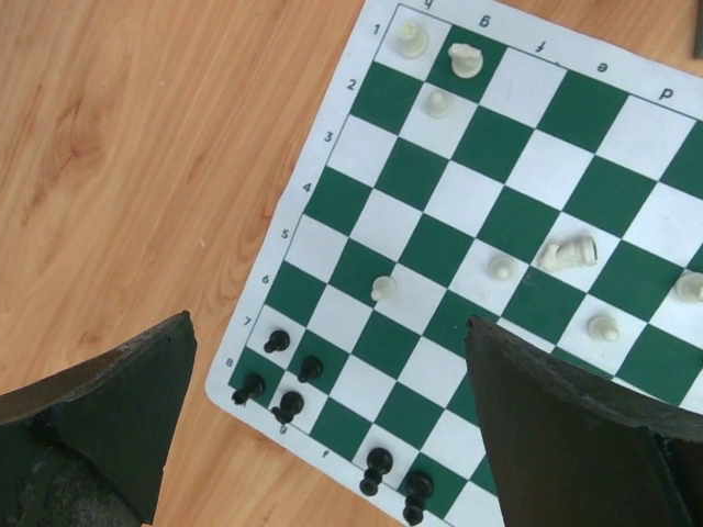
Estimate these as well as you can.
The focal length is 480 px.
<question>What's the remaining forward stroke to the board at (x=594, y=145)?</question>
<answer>14.9 centimeters</answer>
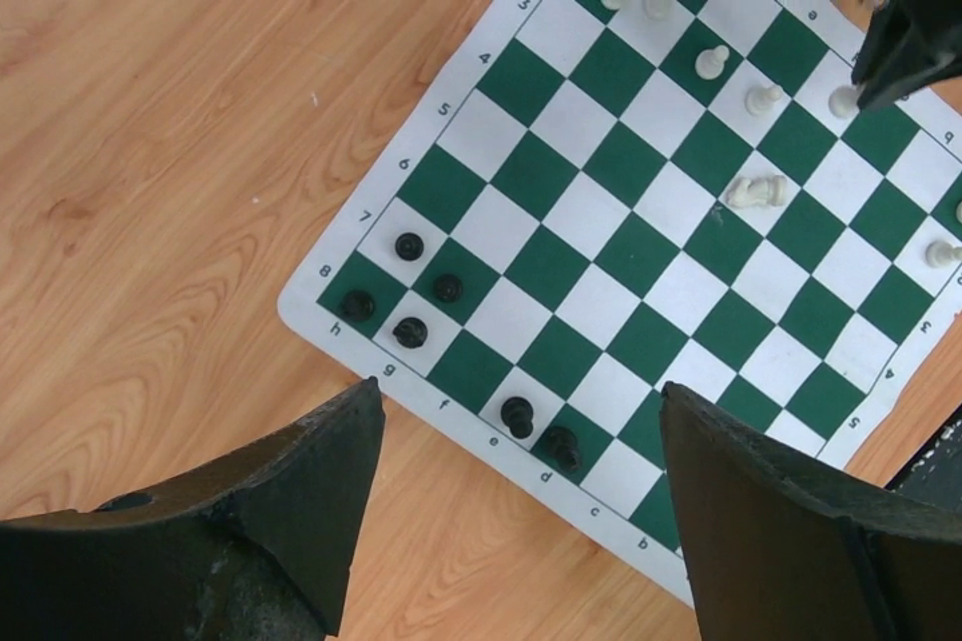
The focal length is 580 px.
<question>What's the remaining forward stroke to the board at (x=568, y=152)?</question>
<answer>20.3 centimeters</answer>
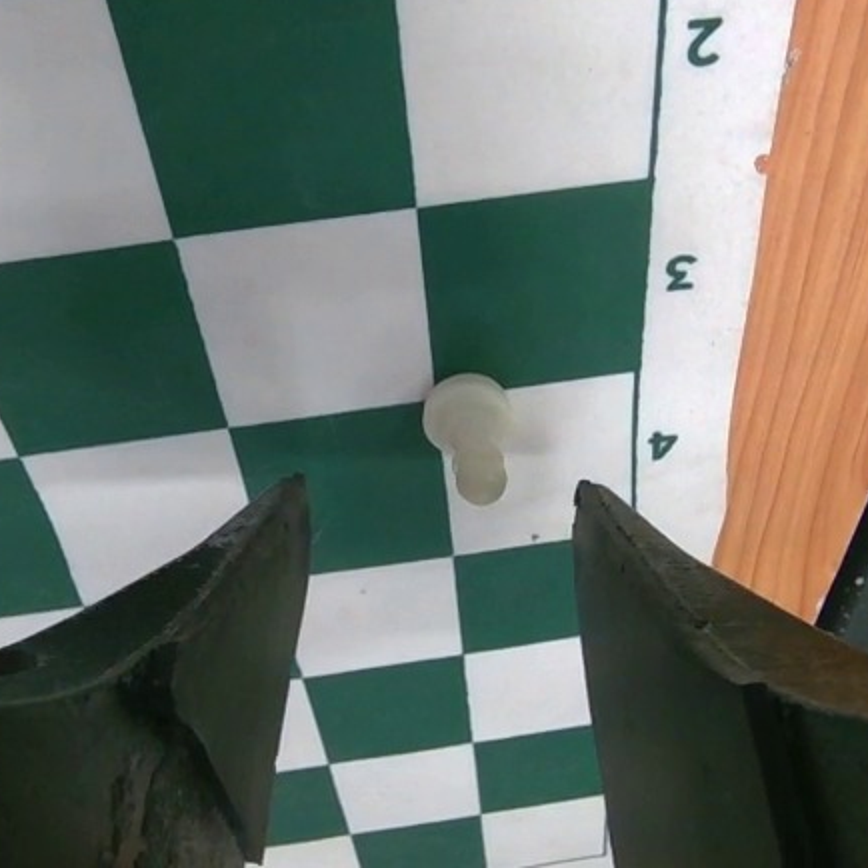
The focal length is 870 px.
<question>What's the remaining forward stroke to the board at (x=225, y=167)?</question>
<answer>2.4 centimeters</answer>
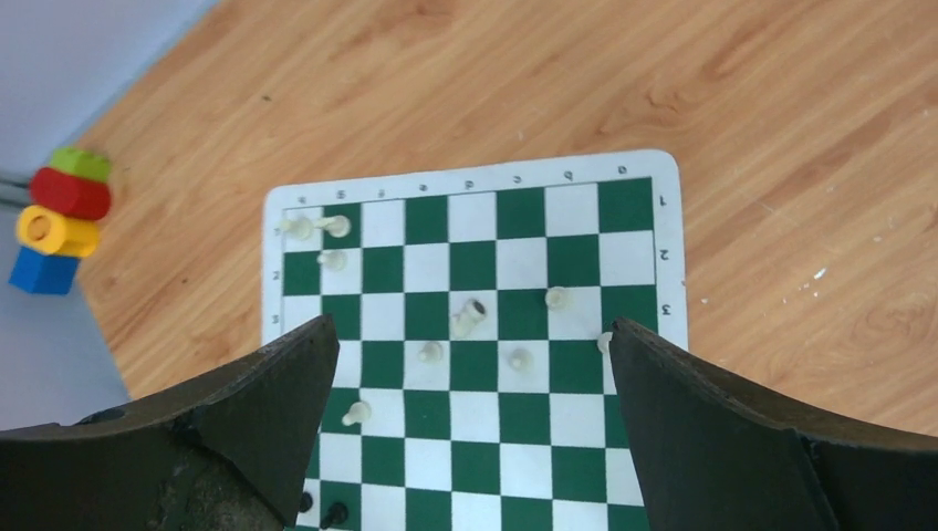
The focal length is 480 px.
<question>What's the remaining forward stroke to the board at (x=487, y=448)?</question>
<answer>3.7 centimeters</answer>
